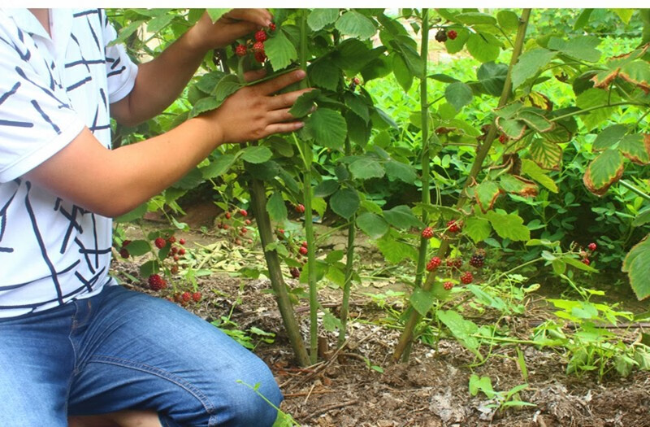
The camera is separated from the thick plant stalk near (468, 182) by seven feet.
